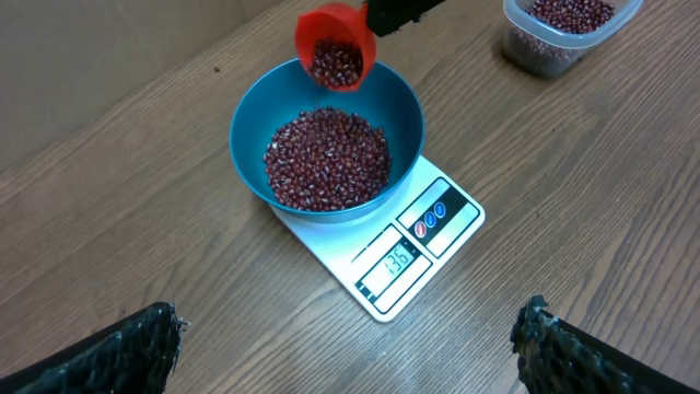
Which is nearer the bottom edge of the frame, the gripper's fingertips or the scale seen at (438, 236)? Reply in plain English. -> The gripper's fingertips are nearer the bottom of the frame than the scale seen at (438, 236).
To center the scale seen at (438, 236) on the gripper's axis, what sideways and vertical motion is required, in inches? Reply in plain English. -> You'd move 3.3 inches right and 4.4 inches down.
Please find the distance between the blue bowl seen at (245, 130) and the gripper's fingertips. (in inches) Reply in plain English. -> I estimate 10.4 inches.
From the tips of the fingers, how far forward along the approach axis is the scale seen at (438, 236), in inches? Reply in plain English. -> 8.7 inches ahead.
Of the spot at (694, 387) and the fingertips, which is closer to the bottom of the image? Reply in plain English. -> The spot at (694, 387) is nearer the bottom of the image than the fingertips.
